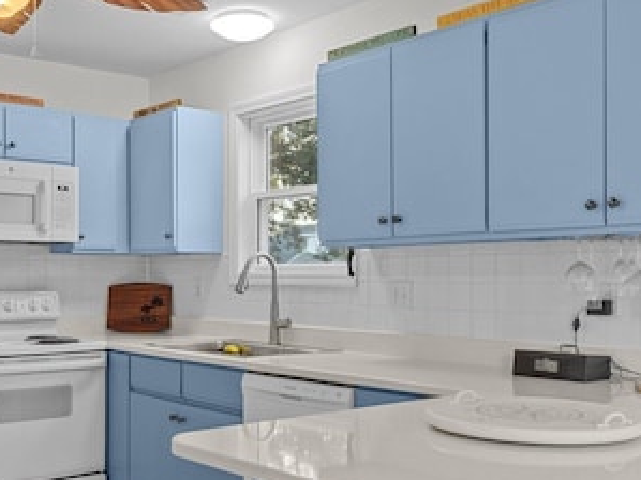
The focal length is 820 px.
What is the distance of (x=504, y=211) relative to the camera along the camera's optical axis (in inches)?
107

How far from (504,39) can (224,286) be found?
2216mm

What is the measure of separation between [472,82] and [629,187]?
67cm

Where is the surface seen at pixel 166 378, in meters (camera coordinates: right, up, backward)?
(-0.69, -0.62, -3.61)

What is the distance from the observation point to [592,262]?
2829mm

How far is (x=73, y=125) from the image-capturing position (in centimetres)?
432

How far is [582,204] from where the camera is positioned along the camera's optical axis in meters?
2.53

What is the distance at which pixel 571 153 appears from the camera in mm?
2559

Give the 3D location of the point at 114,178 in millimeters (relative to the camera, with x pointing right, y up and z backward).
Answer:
(-1148, 340, -4498)

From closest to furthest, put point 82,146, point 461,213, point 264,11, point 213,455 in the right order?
point 213,455
point 461,213
point 264,11
point 82,146

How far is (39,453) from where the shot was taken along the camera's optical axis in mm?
3718

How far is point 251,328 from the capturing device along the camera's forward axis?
13.7 ft

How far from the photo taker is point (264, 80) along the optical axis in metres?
4.15

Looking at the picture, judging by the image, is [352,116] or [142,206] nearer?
[352,116]

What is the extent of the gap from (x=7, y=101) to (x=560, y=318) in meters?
2.97

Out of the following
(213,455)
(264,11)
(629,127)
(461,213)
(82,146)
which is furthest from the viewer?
(82,146)

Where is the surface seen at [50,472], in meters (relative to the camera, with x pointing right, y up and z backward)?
(-1.27, -1.09, -3.75)

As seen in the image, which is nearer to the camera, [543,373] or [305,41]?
[543,373]

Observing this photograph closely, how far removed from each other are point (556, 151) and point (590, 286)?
0.52 metres

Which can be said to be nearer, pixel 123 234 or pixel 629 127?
pixel 629 127

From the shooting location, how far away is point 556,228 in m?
2.60

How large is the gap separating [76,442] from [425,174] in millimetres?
2141

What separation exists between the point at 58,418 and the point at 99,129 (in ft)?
5.21
